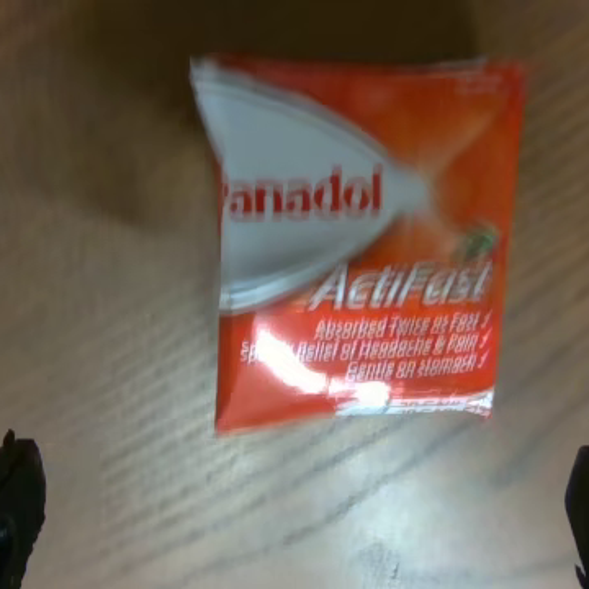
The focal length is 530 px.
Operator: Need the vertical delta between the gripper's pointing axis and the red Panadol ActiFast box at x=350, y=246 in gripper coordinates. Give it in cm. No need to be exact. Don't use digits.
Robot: Three centimetres up.
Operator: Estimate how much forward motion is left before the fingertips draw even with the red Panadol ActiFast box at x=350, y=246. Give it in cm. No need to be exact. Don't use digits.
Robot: Three centimetres.
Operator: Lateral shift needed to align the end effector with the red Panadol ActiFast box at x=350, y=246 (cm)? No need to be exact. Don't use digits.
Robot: One centimetre right.
